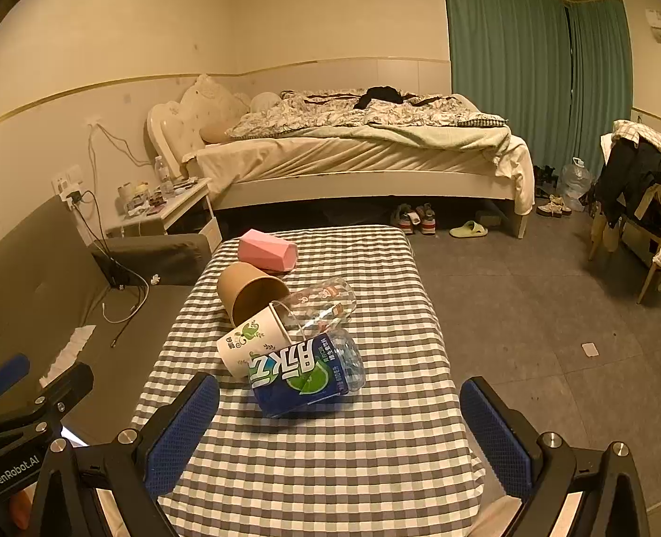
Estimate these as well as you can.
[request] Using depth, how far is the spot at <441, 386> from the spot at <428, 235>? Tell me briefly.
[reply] About 140.1 centimeters.
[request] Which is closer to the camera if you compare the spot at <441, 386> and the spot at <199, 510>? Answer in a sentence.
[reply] That's the spot at <199, 510>.
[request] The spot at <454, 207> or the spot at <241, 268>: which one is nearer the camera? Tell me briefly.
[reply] the spot at <241, 268>
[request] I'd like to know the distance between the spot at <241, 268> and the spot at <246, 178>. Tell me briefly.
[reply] Straight line: 124.6 centimeters.
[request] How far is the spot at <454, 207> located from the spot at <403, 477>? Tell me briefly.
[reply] 179.8 centimeters
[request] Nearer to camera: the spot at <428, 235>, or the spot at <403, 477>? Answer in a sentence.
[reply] The spot at <403, 477> is the nearer one.
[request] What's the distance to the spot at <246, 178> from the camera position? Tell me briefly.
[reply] Around 148.1 centimeters.
